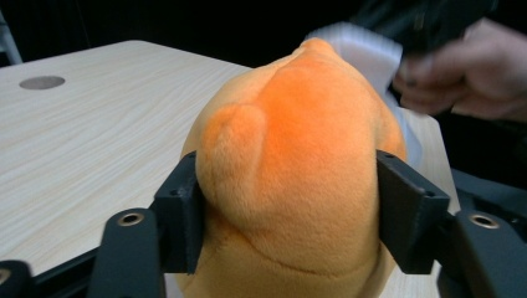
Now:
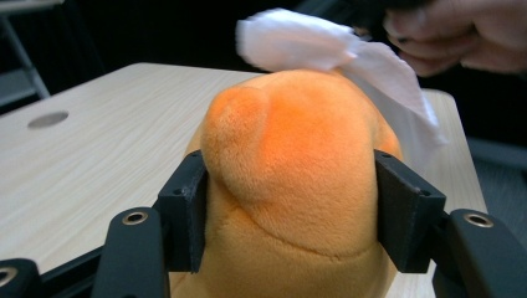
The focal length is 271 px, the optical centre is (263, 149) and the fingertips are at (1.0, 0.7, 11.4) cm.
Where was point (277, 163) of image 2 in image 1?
[351, 150]
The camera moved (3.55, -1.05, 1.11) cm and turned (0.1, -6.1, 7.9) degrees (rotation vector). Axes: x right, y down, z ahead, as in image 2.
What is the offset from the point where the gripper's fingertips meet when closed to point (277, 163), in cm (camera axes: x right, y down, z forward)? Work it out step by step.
Same point in image 1: (351, 150)
Lens distortion: small
Corrected for the turn = (351, 150) rotated by (-0.1, 6.1, -7.9) degrees = (383, 136)
Shift in x = 383 - 277 = 106 px
Pixels from centre = 383 - 263 = 120 px
Depth = (focal length * move right - pixels from centre * move ahead) / shift = (271 * 3.55 - 120 * 1.11) / 106 = (962.05 - 133.2) / 106 = 828.85 / 106 = 7.8 cm
Right of the camera = (x - centre x) * depth / focal length = (277 - 263) * 7.8 / 271 = 0.4 cm
Down from the camera = (y - centre y) * depth / focal length = (163 - 149) * 7.8 / 271 = 0.4 cm
Offset = (right, down, depth) - fingertips = (0.4, 0.4, 7.8) - (1.0, 0.7, 11.4) = (-0.6, -0.3, -3.6) cm
Is that point where the fingertips would close? maybe
